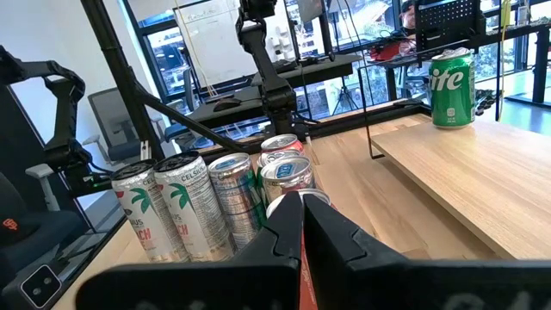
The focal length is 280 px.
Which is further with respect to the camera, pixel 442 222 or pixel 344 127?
pixel 344 127

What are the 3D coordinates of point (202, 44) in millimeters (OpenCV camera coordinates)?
(-957, -1353, 3388)

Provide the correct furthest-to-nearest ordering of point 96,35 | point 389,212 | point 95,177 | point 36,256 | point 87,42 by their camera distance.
point 87,42, point 36,256, point 95,177, point 96,35, point 389,212

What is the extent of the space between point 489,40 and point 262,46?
2174 millimetres

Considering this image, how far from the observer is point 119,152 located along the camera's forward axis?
3.041 metres

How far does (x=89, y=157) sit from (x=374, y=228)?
2.675 ft

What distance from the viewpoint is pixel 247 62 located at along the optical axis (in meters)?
3.439

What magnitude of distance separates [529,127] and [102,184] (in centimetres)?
317.1

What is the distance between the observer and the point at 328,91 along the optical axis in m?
3.423

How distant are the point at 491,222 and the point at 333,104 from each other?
3296 millimetres

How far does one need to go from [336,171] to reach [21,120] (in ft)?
8.349

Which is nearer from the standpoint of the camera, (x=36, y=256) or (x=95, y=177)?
(x=95, y=177)

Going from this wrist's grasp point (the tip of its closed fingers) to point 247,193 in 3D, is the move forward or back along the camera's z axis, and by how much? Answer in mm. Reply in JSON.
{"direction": "forward", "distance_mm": 228}

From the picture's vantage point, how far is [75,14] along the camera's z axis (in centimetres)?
307.0

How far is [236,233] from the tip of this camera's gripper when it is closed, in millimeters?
261

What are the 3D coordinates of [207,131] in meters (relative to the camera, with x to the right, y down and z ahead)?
(-0.198, -0.064, 0.753)

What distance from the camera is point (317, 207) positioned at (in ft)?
0.291

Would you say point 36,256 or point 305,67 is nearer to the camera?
point 305,67

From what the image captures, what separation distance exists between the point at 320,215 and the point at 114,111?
363.9cm

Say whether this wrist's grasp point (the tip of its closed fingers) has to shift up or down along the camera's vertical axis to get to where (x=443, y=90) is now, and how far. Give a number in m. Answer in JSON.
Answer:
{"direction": "up", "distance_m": 0.126}

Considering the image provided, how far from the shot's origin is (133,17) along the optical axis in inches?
136.50

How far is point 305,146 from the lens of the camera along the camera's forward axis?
731 millimetres

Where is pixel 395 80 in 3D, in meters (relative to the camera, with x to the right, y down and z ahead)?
(1.078, -0.703, 2.616)

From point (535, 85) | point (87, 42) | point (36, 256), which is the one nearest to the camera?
point (36, 256)

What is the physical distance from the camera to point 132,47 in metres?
3.444

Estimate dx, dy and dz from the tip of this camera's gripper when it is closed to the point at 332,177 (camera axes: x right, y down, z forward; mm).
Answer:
(88, 25, 425)

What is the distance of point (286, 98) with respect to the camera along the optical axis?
0.715m
